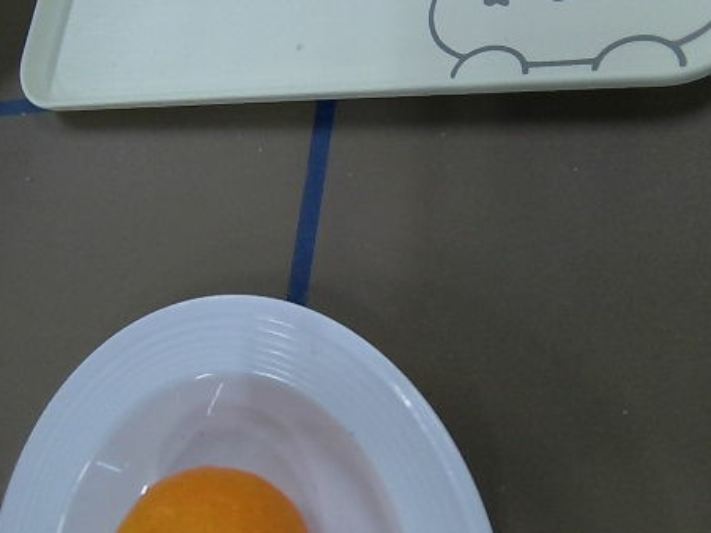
What's the depth of the spot at (205,27) in this frame in metres? Round it. Tell me briefly.
Looks like 0.37m.

What's the depth of the plate near (349,383) in this frame in metres? Round it. Tell me briefly.
Looks like 0.26m.

What's the depth of the spot at (453,76) in this frame in metres? Round it. Tell me briefly.
Looks like 0.30m.

